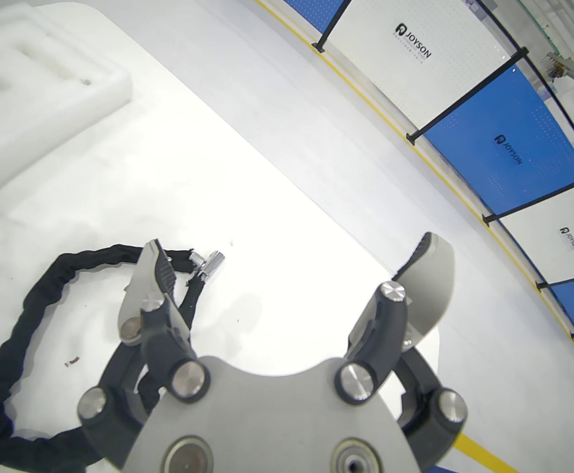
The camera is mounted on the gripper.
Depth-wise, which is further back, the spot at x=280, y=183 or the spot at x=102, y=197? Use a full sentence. Of the spot at x=280, y=183 and the spot at x=102, y=197, the one with the larger depth is the spot at x=280, y=183.
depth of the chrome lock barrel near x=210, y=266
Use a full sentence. The image puts the chrome lock barrel near x=210, y=266 at a depth of 0.28 meters.
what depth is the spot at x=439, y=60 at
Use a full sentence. The range from the camera to the spot at x=439, y=60 is 1.81 meters.
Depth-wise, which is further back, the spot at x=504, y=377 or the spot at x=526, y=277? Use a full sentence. Between the spot at x=504, y=377 and the spot at x=526, y=277, the object deeper in the scene is the spot at x=526, y=277.
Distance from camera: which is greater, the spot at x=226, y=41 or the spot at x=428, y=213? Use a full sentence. Depth comparison of the spot at x=226, y=41 and the spot at x=428, y=213: the farther is the spot at x=428, y=213.
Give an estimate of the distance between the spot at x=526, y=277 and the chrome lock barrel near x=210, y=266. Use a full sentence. A straight line from the spot at x=526, y=277 to the chrome lock barrel near x=210, y=266 would be 4.08 meters long.
